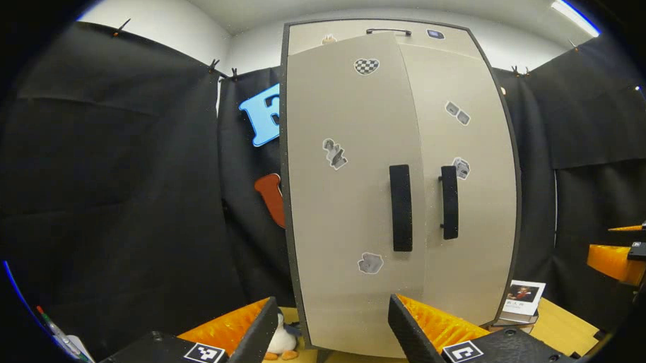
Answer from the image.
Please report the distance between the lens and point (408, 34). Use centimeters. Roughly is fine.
Approximately 41 cm
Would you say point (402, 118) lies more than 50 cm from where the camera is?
No
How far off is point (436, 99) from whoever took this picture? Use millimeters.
Approximately 361 mm
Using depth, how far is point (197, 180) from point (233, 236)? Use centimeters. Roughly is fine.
Approximately 39 cm
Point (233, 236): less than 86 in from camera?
Yes
